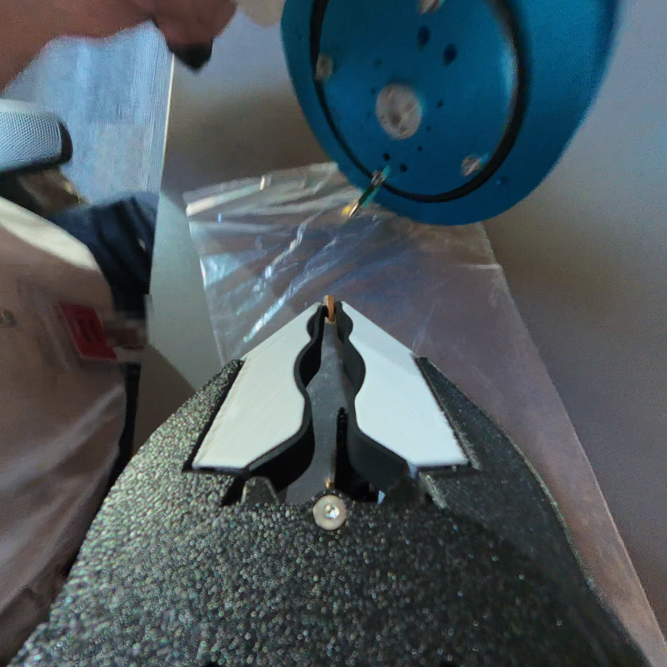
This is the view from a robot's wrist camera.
Q: hey which is further back, the spot at <374, 50> or the spot at <651, 26>
A: the spot at <651, 26>
Q: How far from the camera would you say the spot at <453, 147> is?
A: 10.7 centimetres
Q: Which one is closer to the lens, the spot at <339, 145> or the spot at <420, 94>, in this image?
A: the spot at <420, 94>
Q: Which is nearer to the camera, would you say: the spot at <469, 102> or the spot at <175, 62>?
A: the spot at <469, 102>
